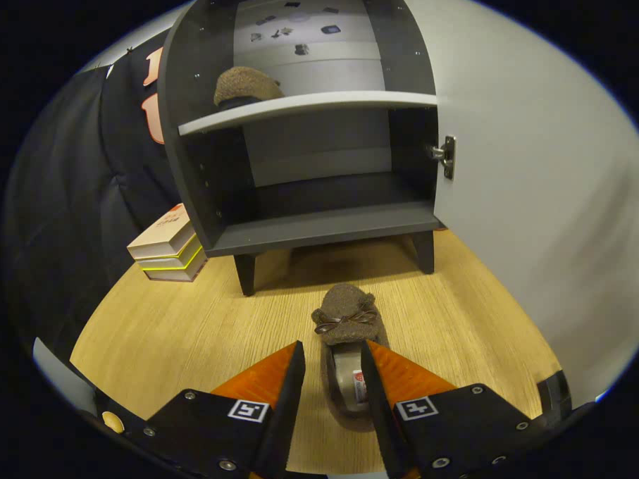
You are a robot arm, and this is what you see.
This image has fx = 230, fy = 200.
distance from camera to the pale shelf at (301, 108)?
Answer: Around 23.3 cm
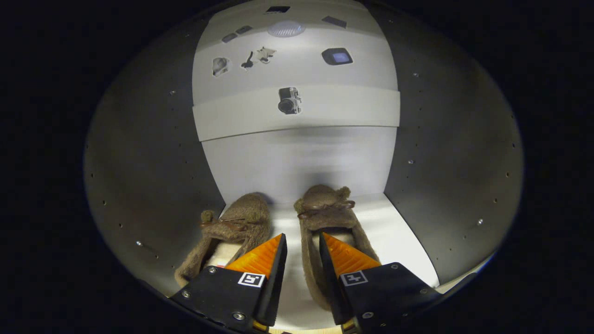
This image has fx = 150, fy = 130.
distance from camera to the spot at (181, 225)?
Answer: Around 14.6 cm
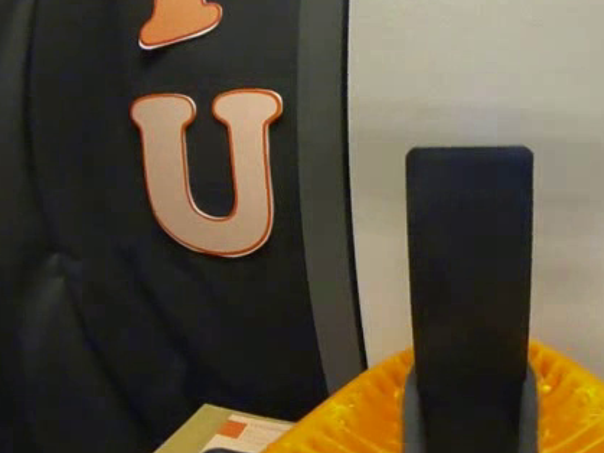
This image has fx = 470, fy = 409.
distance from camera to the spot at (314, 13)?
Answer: Around 13.6 cm
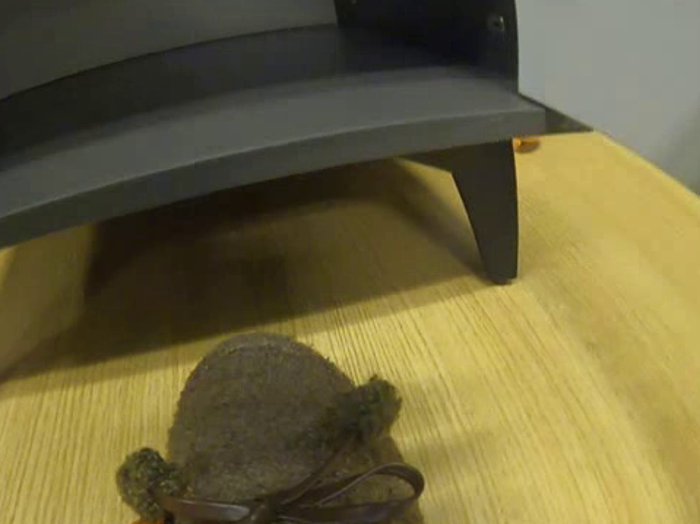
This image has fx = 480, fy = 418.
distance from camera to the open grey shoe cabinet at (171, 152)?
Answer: Around 15.4 cm
